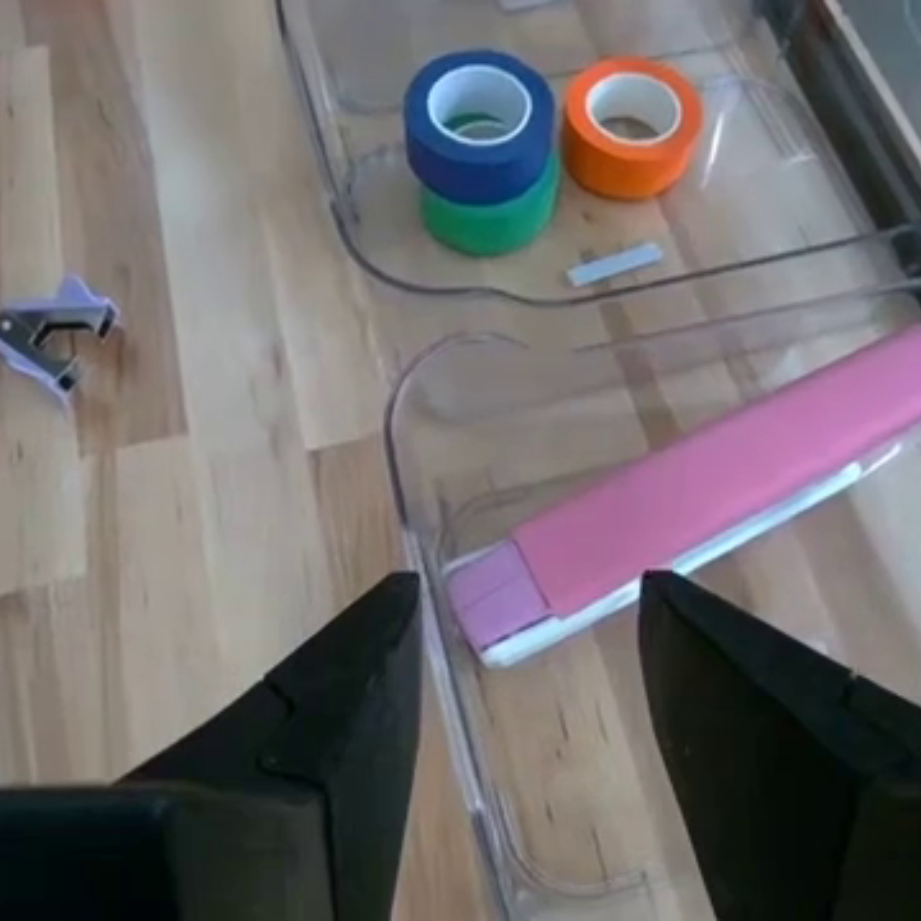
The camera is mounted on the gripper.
Q: one word, left or right: which side of the blue roll at (474, 88) is the pink stapler on in the picture?
A: Right
Q: Vertically in the image, from the pink stapler to the green roll at (474, 228): up or down?
A: Up
Q: Keeping the orange tape roll at (628, 93) where it is, which way must the blue roll at (474, 88) be moved to reach it, right or left?
A: Right
